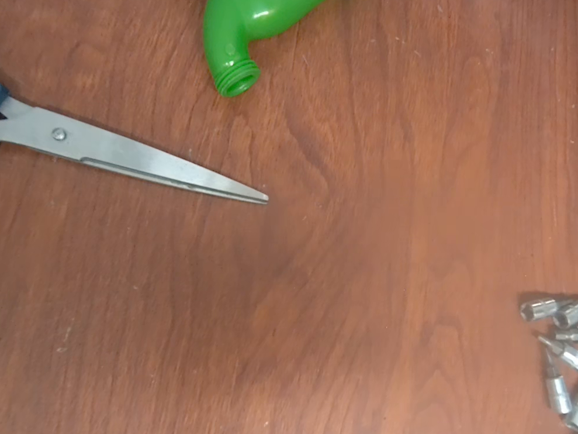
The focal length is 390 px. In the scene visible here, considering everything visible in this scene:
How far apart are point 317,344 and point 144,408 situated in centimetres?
7.2

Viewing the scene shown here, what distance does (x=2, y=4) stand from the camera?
19.2 centimetres

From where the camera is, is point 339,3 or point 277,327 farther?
point 339,3

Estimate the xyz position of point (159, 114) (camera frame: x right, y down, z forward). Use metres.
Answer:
(-0.052, -0.039, 0.191)

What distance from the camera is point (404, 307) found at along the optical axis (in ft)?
0.611

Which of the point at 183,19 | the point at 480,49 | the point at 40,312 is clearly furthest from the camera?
the point at 480,49

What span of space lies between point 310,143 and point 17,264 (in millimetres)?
124

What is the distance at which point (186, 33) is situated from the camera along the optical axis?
201 millimetres

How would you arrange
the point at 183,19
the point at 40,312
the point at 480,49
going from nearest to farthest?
the point at 40,312 → the point at 183,19 → the point at 480,49

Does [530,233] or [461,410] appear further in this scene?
[530,233]

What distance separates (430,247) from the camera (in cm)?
19.6

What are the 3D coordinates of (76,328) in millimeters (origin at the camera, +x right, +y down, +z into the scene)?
(-79, 41, 168)

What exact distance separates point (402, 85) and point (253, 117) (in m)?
0.081

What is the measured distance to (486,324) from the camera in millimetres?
190

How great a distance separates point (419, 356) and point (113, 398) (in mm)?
133

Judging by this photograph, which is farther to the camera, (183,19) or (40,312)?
(183,19)

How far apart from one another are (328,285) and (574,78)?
0.679 feet

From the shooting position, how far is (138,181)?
183mm

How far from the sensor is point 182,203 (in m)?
0.184

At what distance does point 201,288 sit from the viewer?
17.7 cm

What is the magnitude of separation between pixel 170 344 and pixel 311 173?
3.70 inches

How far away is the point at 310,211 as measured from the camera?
0.191 meters

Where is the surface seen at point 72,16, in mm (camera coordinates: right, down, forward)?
(-83, -74, 195)
